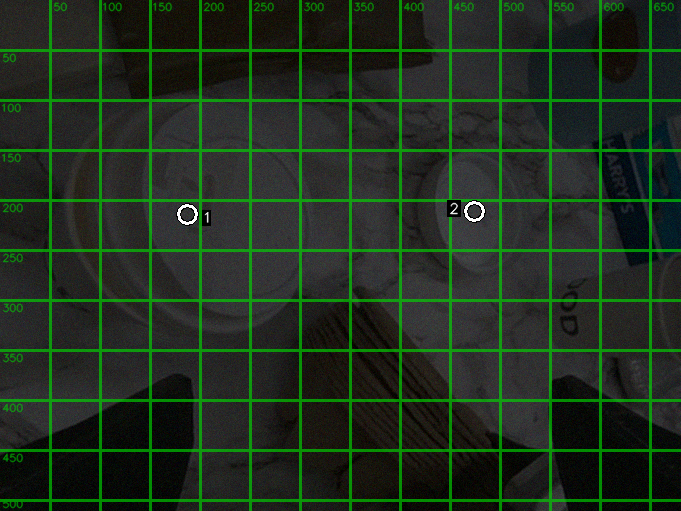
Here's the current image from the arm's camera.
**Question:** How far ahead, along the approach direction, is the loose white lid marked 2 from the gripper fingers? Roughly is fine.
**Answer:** 0.27m

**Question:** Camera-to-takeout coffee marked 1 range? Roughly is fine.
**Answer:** 0.21m

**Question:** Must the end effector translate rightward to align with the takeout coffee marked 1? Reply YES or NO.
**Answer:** NO

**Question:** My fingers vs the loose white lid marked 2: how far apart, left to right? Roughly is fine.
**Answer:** Right by 0.06m

